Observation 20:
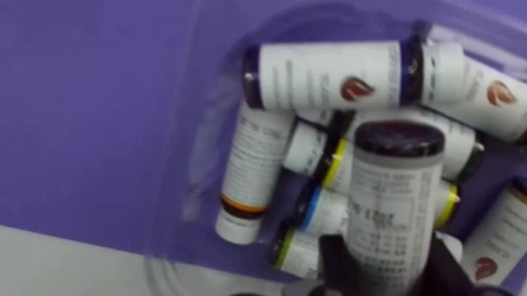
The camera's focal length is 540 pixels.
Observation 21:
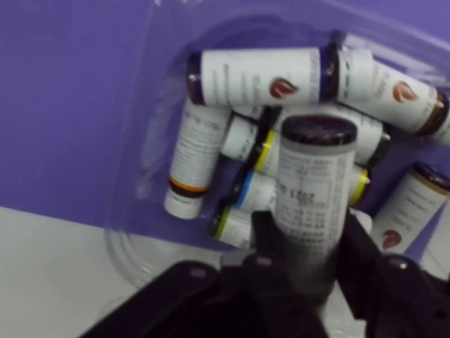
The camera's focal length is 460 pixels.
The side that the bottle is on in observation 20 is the right.
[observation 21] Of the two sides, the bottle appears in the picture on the right.
